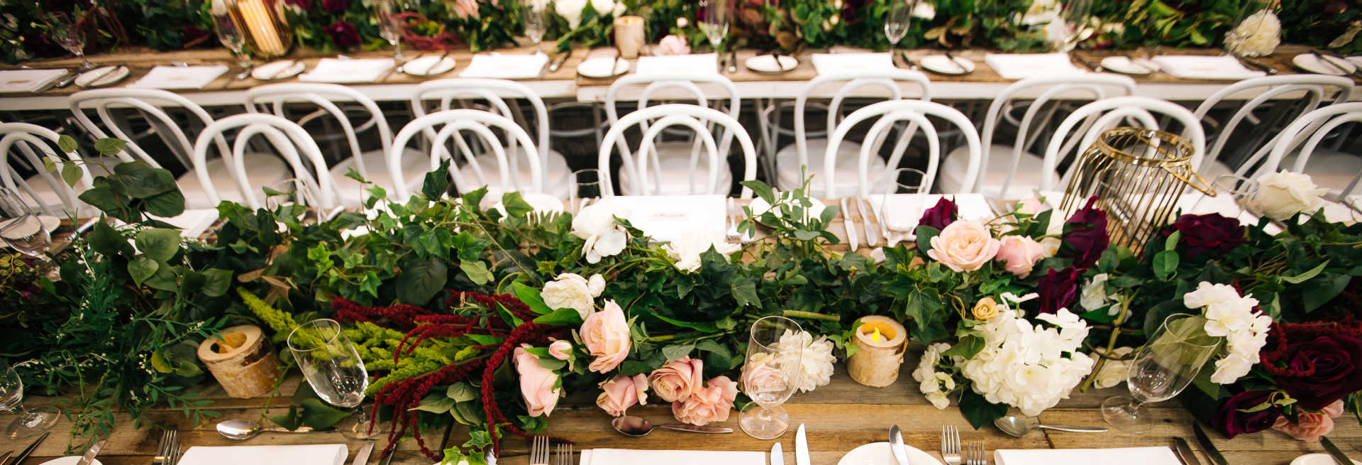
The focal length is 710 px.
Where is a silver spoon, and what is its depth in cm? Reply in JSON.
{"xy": [647, 427], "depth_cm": 94.9}
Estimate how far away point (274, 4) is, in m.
2.527
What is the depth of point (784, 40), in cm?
255.5
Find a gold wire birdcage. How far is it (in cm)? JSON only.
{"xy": [1133, 182], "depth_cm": 113.8}
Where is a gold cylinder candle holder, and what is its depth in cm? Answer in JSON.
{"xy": [241, 360], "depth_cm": 97.1}
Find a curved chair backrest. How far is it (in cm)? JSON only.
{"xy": [695, 124], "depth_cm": 171.2}
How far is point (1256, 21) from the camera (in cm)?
229.0
